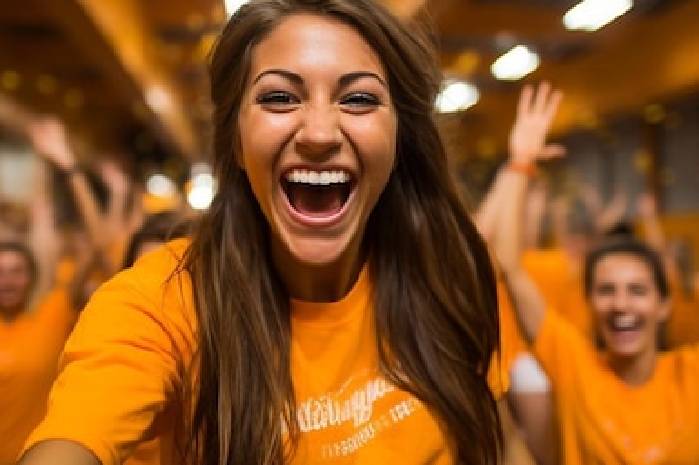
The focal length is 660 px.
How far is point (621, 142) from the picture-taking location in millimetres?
7889

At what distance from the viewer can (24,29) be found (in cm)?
686

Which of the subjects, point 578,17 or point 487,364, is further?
point 578,17

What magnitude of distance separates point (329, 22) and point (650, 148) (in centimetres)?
688

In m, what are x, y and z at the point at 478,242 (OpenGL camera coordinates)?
(0.23, -0.02, -1.18)

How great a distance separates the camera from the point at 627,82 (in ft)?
19.9

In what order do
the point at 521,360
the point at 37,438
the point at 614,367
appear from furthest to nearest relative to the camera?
the point at 521,360
the point at 614,367
the point at 37,438

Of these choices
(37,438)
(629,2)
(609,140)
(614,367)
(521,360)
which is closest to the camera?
(37,438)

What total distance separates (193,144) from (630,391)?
37.2ft

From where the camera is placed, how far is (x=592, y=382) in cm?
173

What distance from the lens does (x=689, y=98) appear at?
5.17 m

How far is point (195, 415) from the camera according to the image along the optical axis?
915 millimetres

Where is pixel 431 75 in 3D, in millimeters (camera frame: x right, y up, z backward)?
(138, 269, -1128)

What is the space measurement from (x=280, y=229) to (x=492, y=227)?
112cm

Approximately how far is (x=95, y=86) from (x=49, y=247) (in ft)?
20.2

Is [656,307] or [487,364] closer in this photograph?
[487,364]

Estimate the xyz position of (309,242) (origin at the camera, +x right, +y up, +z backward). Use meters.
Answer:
(-0.06, -0.01, -0.96)

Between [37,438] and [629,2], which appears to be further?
[629,2]

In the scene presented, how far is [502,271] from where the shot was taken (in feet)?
5.88

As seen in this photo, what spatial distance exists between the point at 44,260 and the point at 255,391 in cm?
227

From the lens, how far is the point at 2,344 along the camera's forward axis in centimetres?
247

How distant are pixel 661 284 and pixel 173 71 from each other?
7.36 metres

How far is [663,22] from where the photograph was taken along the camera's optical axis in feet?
16.5
